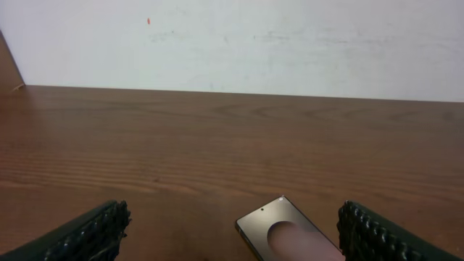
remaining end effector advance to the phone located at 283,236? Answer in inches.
~4.4 inches.
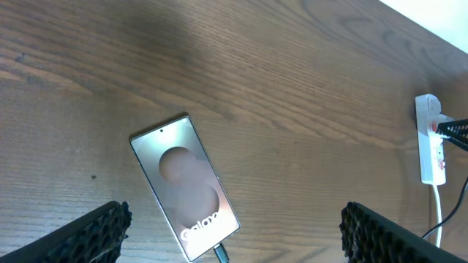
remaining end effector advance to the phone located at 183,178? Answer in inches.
~6.4 inches.
